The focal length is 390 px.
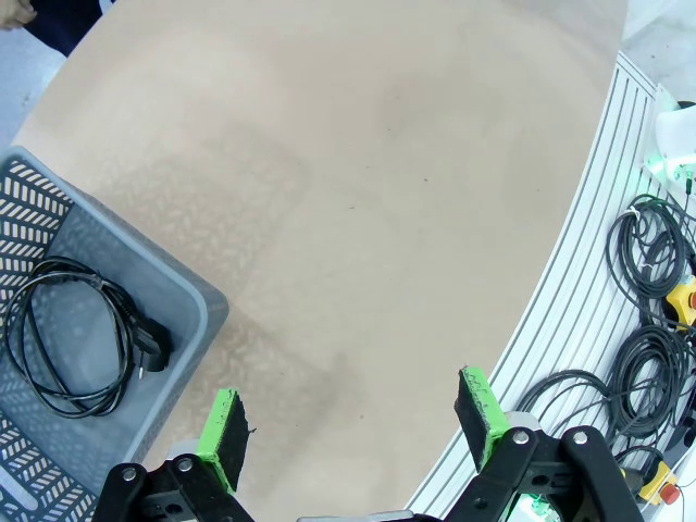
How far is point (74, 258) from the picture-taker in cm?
33.0

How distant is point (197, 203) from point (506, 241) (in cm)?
30.9

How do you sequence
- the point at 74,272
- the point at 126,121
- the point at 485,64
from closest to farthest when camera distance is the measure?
the point at 74,272 → the point at 126,121 → the point at 485,64

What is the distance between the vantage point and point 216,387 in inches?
13.63

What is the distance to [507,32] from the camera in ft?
1.301

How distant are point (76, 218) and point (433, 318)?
37.3cm

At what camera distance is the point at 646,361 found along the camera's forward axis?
0.548m

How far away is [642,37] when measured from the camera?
20.82 inches

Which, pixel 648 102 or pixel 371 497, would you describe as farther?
pixel 648 102

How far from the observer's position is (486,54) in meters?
0.391

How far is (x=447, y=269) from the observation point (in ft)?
1.231

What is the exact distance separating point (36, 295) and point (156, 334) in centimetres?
16.8

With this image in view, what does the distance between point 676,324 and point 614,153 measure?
33.8 centimetres

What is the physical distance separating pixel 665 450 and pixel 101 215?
983mm

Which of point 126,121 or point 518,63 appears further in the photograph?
point 518,63

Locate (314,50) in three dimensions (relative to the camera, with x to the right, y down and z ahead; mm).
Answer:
(-35, -226, 368)

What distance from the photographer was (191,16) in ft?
1.164

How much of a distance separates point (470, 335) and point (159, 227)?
0.321 m

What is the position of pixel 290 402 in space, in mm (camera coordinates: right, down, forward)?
(-54, 129, 354)

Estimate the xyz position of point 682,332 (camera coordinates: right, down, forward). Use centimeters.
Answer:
(64.0, 12.6, 54.9)

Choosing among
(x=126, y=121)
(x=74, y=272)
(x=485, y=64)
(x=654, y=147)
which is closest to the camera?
(x=74, y=272)

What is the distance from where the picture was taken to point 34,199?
269mm

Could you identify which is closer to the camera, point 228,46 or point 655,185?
point 228,46
